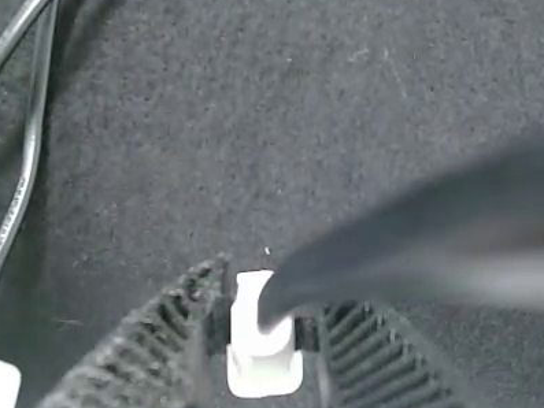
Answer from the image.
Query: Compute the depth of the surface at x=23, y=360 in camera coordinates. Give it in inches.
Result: 6.7 in from the camera.
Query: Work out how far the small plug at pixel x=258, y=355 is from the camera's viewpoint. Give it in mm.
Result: The camera is 118 mm from the small plug at pixel x=258, y=355.
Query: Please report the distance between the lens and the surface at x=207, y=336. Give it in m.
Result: 0.112 m.
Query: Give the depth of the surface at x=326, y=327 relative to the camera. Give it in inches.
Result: Depth: 4.4 in.
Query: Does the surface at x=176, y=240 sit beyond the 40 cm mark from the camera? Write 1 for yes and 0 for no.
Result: 0
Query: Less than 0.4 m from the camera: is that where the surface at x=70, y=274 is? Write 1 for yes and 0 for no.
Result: 1
